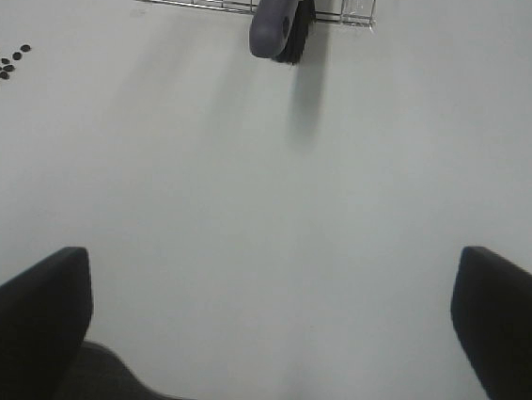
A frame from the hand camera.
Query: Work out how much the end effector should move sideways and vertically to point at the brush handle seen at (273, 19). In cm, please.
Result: right 0.6, up 4.4
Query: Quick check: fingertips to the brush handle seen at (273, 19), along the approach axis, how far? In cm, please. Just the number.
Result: 25.8
